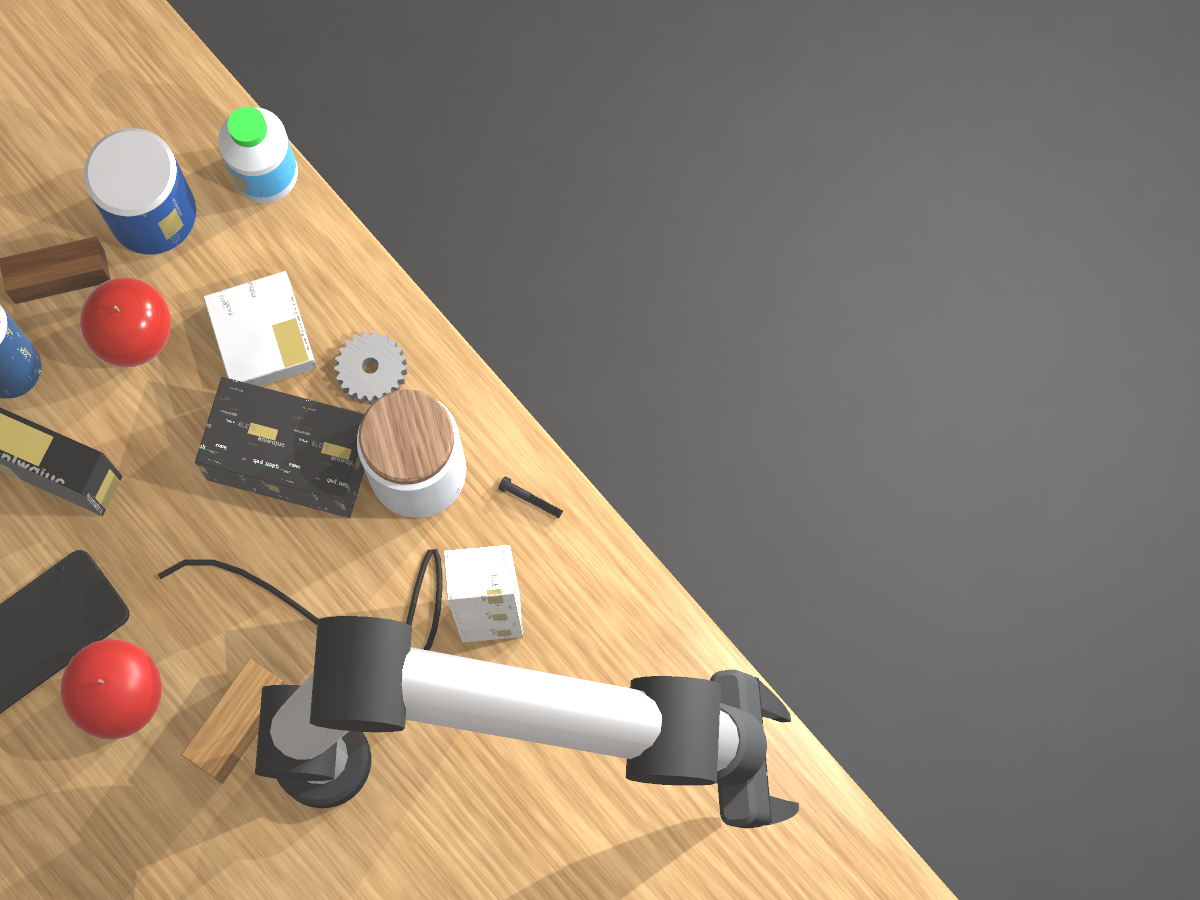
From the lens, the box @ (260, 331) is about 7.0 feet away.
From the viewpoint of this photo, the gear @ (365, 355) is 7.0 feet away.
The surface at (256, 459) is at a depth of 6.8 feet.
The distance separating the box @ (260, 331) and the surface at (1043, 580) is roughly 3.5 feet.
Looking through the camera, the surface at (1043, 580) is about 9.4 feet away.
